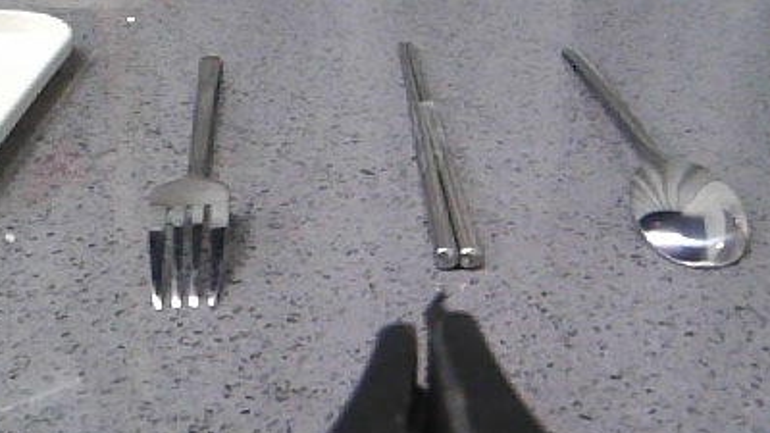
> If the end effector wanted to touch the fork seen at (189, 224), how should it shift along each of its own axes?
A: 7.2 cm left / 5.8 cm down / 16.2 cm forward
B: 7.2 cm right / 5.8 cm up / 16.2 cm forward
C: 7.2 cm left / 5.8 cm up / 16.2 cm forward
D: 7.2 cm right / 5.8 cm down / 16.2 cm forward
A
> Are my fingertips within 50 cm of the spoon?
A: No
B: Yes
B
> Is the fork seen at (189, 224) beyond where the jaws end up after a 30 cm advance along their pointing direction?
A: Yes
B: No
B
